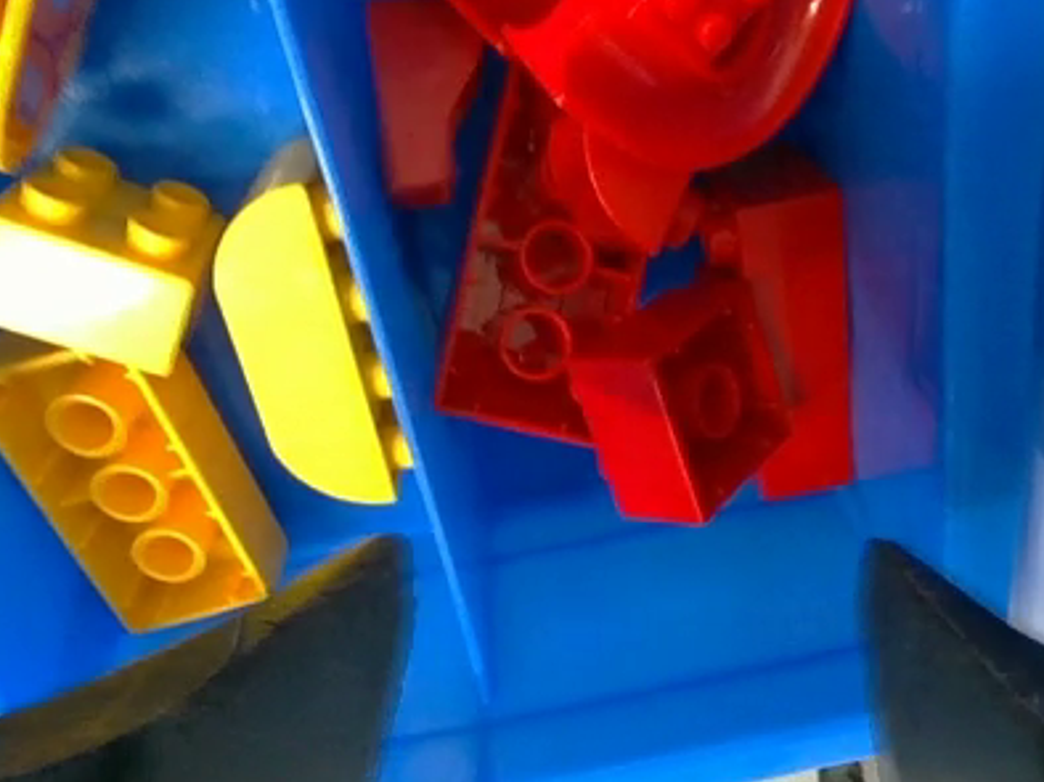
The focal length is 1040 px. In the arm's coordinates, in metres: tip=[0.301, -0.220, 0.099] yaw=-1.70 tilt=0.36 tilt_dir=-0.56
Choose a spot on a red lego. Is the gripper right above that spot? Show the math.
Red lego: at (679, 391)
Where the gripper would land: (608, 440)
Gap right in the image ≈ 0.012 m
Gap up in the image ≈ 0.008 m
Image right, in the arm's axes = (cos(yaw), sin(yaw)) = (cos(-1.70), sin(-1.70)) = (-0.129, -0.992)
Image up, in the arm's axes = (-sin(yaw), cos(yaw)) = (0.992, -0.129)
Move = gap right · image right + gap up · image up = 0.012 · (-0.129, -0.992) + 0.008 · (0.992, -0.129) = (0.006, -0.013) m
Goal = tip + move = (0.301, -0.220) + (0.006, -0.013) = (0.307, -0.233) m
Distance to move = √(0.006² + (-0.013)²) = 0.014 m
Lined up (within 0.02 m)? 0.014 < 0.02, so yes
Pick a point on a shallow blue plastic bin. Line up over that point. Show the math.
Shallow blue plastic bin: at (642, 661)
Where the gripper would land: (608, 440)
Gap right in the image ≈ 0.004 m
Gap up in the image ≈ -0.046 m
Image right, in the arm's axes = (cos(yaw), sin(yaw)) = (cos(-1.70), sin(-1.70)) = (-0.129, -0.992)
Image up, in the arm's axes = (-sin(yaw), cos(yaw)) = (0.992, -0.129)
Move = gap right · image right + gap up · image up = 0.004 · (-0.129, -0.992) + (-0.046) · (0.992, -0.129) = (-0.046, 0.002) m
Goal = tip + move = (0.301, -0.220) + (-0.046, 0.002) = (0.255, -0.218) m
Distance to move = √((-0.046)² + 0.002²) = 0.046 m
Lined up before the move (within 0.02 m)? 0.046 ≥ 0.02, so no
